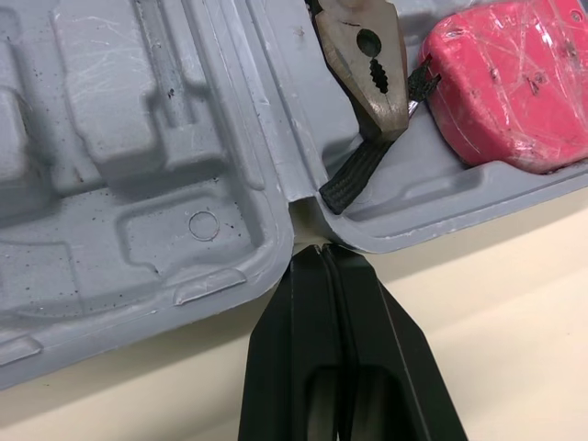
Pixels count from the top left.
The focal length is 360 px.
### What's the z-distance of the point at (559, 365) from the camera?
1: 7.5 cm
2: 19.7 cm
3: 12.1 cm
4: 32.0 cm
3

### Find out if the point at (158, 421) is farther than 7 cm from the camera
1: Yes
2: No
1

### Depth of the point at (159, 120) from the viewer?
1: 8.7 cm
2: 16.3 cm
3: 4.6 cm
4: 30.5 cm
1

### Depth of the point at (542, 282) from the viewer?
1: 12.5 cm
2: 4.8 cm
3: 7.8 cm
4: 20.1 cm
1

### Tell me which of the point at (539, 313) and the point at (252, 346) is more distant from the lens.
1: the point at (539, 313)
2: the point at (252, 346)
1

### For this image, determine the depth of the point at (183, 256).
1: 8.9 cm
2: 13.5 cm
1

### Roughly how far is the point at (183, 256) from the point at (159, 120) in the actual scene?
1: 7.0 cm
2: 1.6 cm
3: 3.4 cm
3

